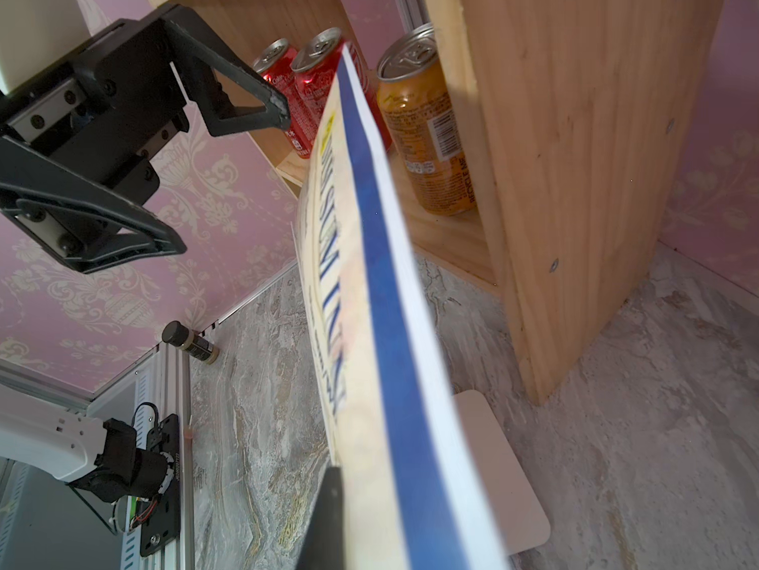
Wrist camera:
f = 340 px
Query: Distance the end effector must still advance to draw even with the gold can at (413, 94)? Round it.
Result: 7 in
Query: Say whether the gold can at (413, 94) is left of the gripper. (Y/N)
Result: N
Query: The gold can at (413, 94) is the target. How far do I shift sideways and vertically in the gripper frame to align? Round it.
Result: right: 2 in, then up: 4 in
